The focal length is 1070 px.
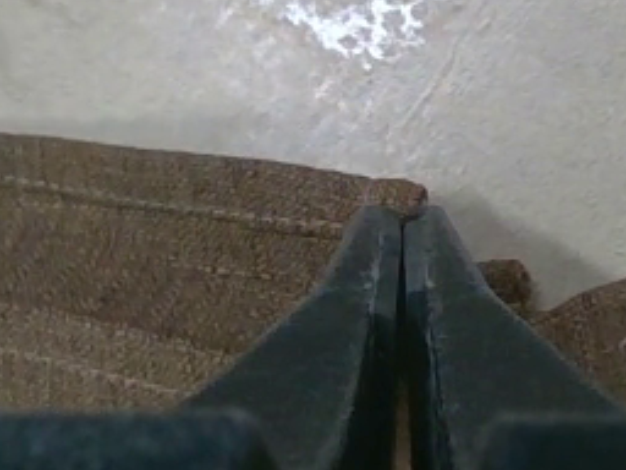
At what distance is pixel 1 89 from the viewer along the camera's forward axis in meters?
0.200

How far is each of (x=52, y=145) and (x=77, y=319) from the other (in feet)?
0.101

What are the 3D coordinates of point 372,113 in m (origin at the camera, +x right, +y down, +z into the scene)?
(0.010, -0.021, 0.178)

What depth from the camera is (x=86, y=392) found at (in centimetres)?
19.1

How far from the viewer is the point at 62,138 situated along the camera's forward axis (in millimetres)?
194

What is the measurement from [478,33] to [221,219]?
54mm

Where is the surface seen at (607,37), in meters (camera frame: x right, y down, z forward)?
(0.048, -0.032, 0.166)

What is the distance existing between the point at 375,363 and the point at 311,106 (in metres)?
0.094

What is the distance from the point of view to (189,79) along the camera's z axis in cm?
18.8

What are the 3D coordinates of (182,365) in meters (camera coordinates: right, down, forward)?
(-0.022, 0.022, 0.186)

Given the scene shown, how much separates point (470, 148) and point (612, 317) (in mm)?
35

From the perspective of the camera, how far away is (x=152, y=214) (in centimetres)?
18.8

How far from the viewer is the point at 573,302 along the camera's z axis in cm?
16.6

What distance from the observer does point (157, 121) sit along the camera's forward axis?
19.0cm

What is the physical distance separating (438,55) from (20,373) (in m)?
0.092

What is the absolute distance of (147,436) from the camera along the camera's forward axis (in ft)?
0.116

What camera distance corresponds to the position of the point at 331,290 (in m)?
0.110
